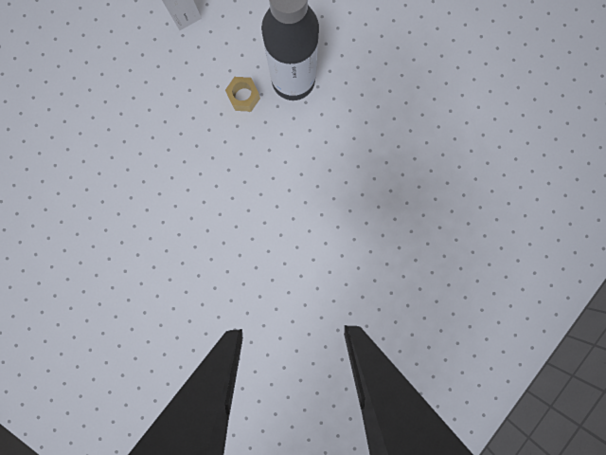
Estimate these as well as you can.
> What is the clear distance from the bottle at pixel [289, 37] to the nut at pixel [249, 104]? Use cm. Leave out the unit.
1.9
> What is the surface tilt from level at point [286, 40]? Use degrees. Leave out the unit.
66
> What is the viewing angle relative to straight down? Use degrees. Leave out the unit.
2
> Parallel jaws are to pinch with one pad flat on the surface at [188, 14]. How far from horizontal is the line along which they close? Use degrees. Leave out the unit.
0
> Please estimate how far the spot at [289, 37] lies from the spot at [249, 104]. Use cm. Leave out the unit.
10.9
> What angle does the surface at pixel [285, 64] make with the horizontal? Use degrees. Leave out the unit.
90
